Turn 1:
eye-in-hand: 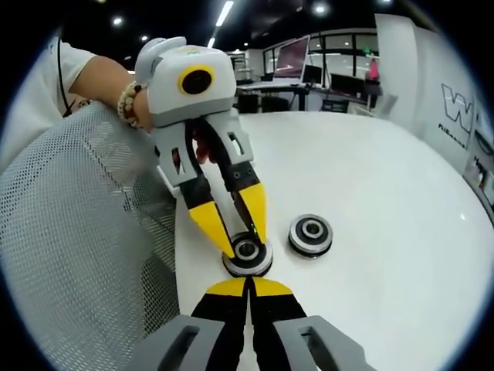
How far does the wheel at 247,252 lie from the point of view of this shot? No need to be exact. 13 centimetres
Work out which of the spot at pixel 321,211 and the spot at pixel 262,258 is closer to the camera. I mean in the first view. The spot at pixel 262,258
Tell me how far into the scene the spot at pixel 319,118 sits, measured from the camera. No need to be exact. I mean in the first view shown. 43 centimetres
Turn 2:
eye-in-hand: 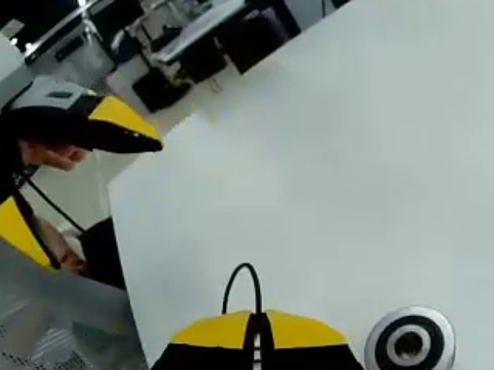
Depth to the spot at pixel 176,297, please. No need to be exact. 25 centimetres
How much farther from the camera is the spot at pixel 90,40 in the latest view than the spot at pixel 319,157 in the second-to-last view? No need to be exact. 319 centimetres
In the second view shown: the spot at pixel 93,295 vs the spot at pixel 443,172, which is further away The spot at pixel 93,295
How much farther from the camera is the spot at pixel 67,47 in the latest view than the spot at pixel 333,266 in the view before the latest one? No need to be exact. 329 centimetres
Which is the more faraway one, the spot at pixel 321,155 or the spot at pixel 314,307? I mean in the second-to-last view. The spot at pixel 321,155
